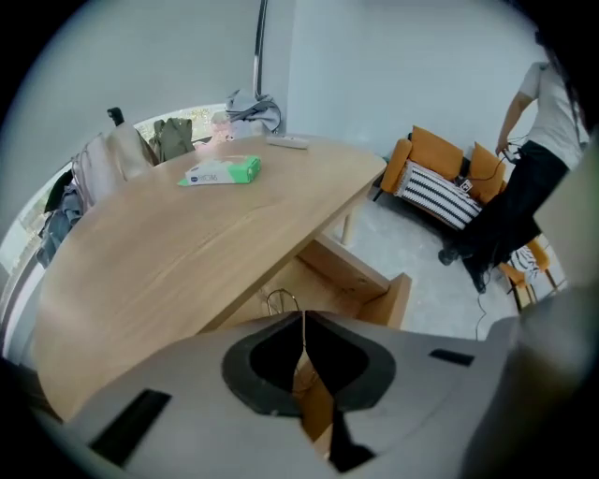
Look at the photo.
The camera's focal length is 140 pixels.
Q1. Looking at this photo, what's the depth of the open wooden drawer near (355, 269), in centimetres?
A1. About 16.8 cm.

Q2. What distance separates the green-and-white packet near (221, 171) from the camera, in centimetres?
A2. 17.2 cm or so.

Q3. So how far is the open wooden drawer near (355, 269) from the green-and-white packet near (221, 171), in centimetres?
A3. Around 22.4 cm.

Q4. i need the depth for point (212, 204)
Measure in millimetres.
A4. 149 mm or so.

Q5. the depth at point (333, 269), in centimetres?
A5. Roughly 19.9 cm from the viewpoint.

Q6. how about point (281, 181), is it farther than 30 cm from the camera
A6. No.

